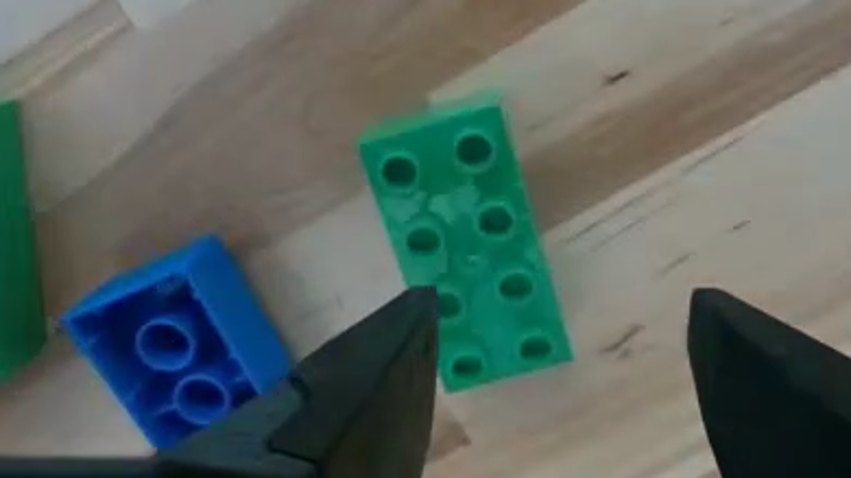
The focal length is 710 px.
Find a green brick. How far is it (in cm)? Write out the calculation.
Position in the image: (465, 241)
Edge pixels: (427, 112), (501, 379)
Size in pixels = √((501 - 427)² + (379 - 112)²) = 277 px
Physical size ≈ 6.2 cm
Distance from the camera = focal length × physical size / size in pixels = 710 × 6.2 / 277 = 15.9 cm
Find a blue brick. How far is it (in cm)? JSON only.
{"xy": [177, 341], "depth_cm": 15.8}
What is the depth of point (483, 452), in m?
0.19
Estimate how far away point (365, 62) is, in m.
0.16
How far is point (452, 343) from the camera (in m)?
0.16
